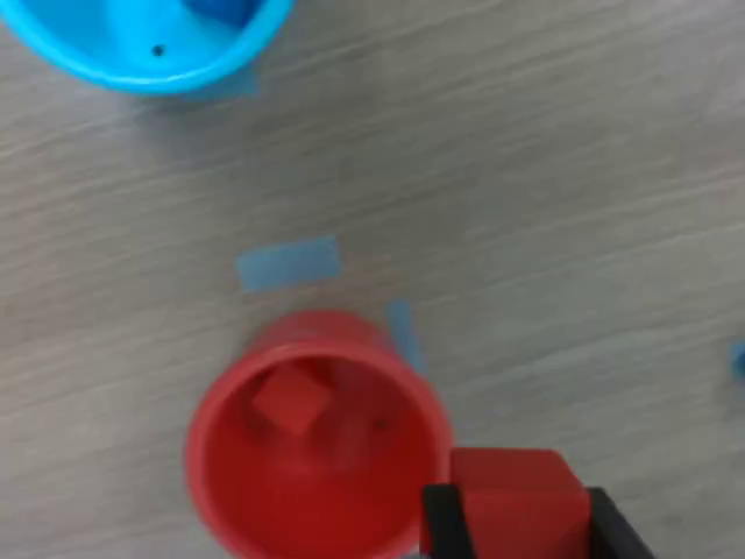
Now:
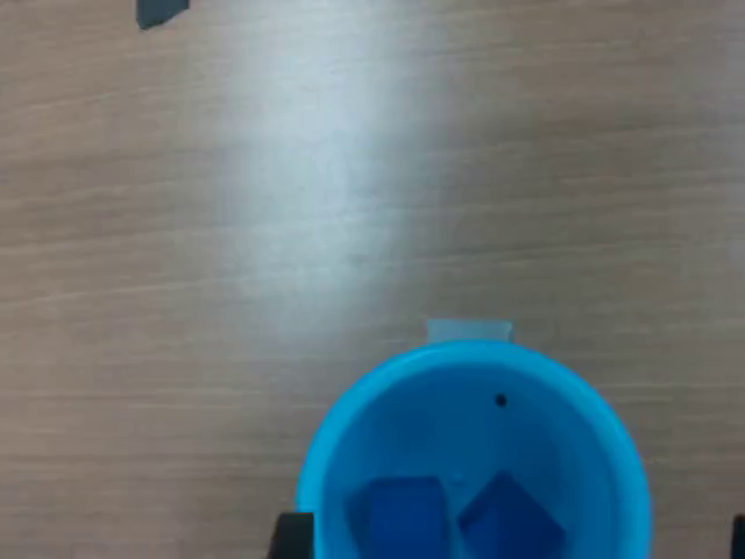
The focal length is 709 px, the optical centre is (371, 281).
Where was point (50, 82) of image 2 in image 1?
out of view
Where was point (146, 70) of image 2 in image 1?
out of view
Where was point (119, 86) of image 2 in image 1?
out of view
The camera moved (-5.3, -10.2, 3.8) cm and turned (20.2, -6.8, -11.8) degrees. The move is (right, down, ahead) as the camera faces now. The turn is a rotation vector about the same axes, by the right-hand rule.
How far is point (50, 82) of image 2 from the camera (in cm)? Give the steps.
In image 1: out of view, so can't triangulate
Estimated depth ≈ 30.8 cm
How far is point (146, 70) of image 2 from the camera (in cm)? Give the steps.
In image 1: out of view, so can't triangulate
Estimated depth ≈ 30.5 cm
